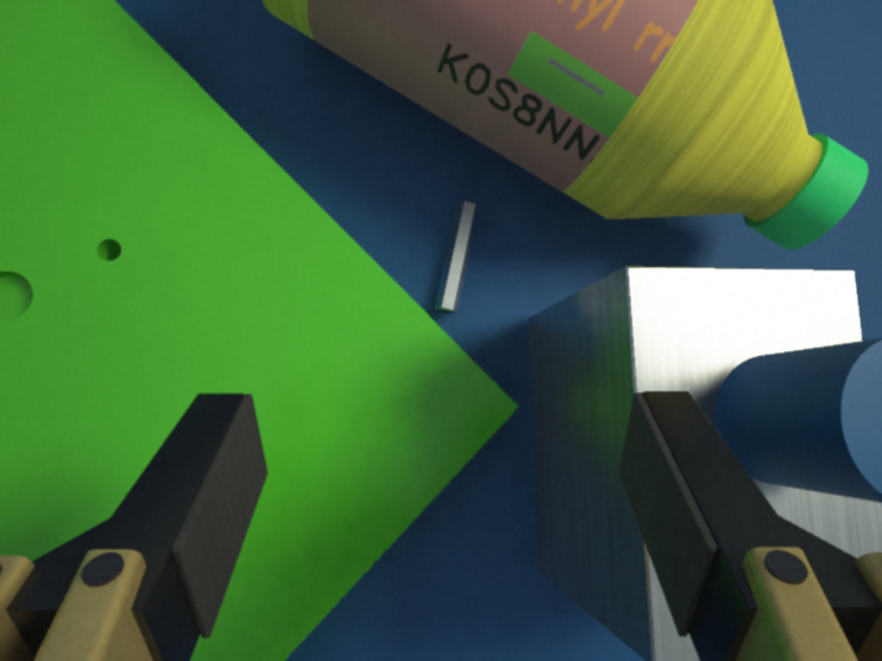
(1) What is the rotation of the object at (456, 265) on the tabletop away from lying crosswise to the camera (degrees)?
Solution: 78
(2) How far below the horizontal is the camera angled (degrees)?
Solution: 78
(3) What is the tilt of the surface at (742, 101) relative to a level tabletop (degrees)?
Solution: 39
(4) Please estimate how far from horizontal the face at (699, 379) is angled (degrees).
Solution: 0
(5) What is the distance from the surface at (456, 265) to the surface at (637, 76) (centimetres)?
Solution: 7.2
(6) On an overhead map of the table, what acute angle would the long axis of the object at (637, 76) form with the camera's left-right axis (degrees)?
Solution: 29
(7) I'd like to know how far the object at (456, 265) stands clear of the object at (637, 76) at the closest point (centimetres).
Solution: 1.7
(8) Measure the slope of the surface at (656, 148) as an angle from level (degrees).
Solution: 53
